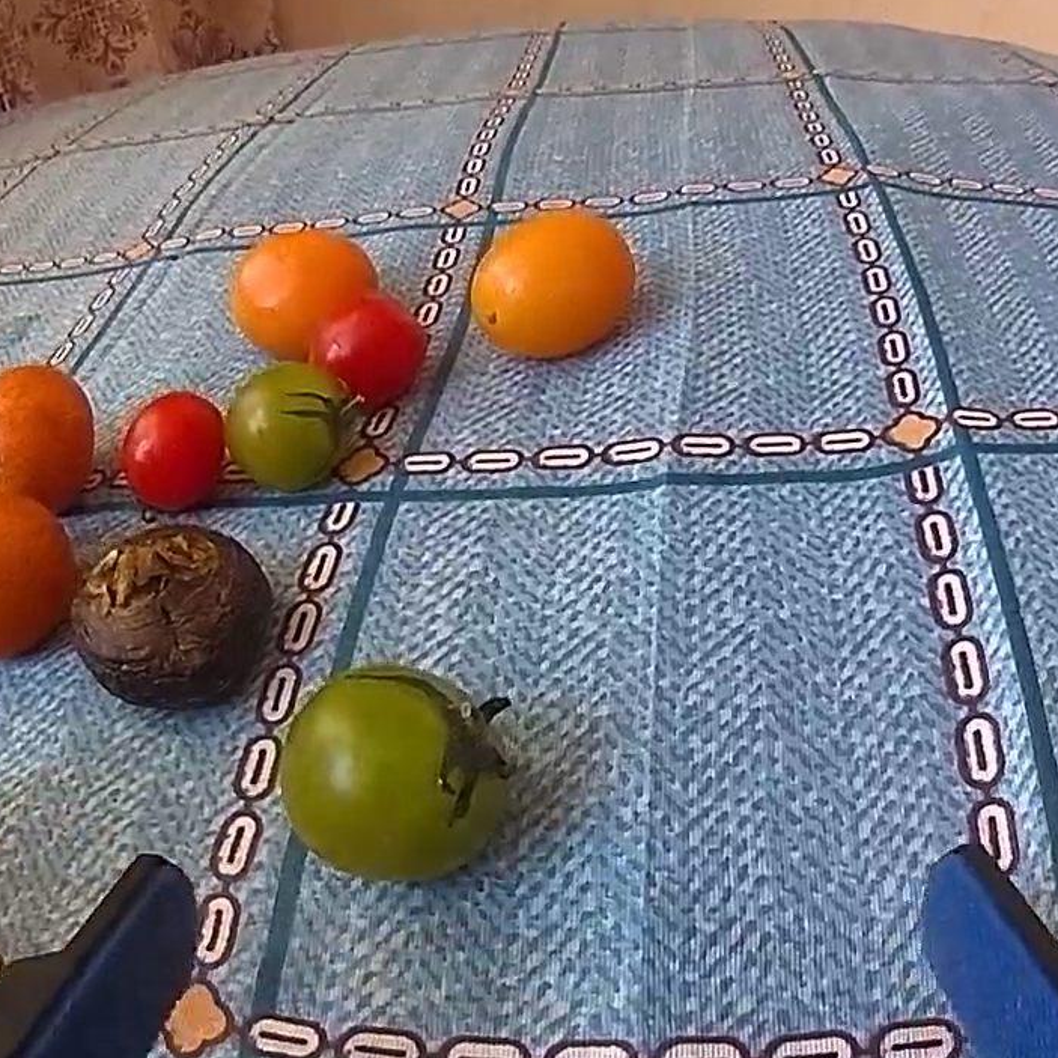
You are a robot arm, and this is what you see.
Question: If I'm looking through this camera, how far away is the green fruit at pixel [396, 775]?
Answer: 12.5 centimeters

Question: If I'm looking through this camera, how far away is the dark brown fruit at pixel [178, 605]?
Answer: 16.2 centimeters

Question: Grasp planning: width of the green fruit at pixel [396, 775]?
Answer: 3.4 centimeters

